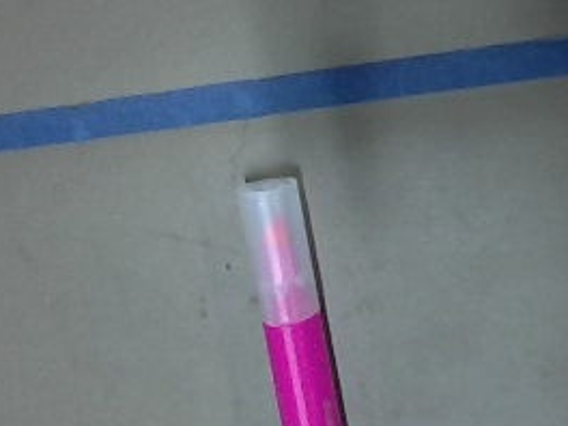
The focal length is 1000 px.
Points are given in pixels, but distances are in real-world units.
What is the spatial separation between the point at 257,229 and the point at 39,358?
0.251ft

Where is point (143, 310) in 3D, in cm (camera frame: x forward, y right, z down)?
(27.8, -3.7, 2.6)

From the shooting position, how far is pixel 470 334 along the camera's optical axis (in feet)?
0.856

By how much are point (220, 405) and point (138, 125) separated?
3.13 inches

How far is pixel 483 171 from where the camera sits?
24.9 centimetres

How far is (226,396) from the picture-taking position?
11.01 inches

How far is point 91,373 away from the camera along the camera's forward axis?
0.939 ft

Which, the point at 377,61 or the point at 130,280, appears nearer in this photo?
the point at 377,61

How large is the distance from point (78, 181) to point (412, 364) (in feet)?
0.330

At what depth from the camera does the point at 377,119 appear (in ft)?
0.824

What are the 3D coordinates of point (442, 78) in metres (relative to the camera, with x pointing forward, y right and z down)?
(0.245, 0.039, -0.033)

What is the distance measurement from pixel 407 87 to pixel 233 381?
9.4cm

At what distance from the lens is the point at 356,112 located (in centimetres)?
25.2

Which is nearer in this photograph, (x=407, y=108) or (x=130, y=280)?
(x=407, y=108)

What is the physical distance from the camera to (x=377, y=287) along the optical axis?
26.3cm

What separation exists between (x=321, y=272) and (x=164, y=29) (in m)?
0.075

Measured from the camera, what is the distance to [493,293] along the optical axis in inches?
10.11

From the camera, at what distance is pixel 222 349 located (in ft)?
0.907

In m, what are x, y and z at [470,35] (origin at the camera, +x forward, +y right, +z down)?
(0.241, 0.046, -0.044)

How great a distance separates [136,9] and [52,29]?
0.075 ft

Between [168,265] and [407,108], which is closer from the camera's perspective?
[407,108]
